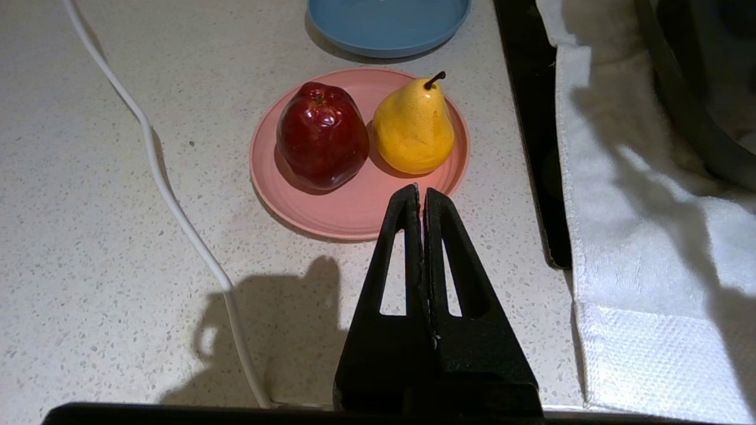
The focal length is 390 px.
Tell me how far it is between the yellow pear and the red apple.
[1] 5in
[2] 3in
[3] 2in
[2] 3in
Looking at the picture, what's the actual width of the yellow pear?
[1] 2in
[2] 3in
[2] 3in
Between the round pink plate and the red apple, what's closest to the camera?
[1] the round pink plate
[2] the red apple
[2] the red apple
